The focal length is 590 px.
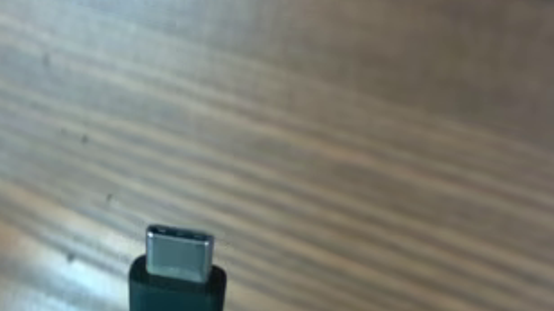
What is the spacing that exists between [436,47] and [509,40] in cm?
2.5

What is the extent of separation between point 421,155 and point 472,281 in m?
0.054

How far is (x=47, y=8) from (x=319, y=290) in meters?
0.182

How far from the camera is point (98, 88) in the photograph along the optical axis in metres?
0.269

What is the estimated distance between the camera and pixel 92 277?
27.9 cm

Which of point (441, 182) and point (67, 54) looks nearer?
point (441, 182)

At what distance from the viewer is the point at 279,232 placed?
0.258 meters

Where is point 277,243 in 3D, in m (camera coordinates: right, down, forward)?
(0.000, 0.039, 0.259)

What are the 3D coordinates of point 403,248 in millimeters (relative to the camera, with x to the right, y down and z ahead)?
(51, 39, 249)

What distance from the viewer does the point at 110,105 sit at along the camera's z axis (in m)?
0.268

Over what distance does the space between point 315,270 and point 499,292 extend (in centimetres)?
7.1

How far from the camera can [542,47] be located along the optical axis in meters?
0.234

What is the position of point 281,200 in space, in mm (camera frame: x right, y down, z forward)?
(1, 20, 257)

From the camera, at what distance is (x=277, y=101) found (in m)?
0.253

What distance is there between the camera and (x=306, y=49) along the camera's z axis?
0.249 metres

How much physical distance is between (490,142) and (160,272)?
7.34 inches

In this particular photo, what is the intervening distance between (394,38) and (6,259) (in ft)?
0.711

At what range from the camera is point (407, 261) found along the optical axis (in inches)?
9.80

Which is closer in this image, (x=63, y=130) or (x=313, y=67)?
(x=313, y=67)

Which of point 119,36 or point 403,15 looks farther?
point 119,36

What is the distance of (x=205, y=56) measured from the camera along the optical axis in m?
0.258
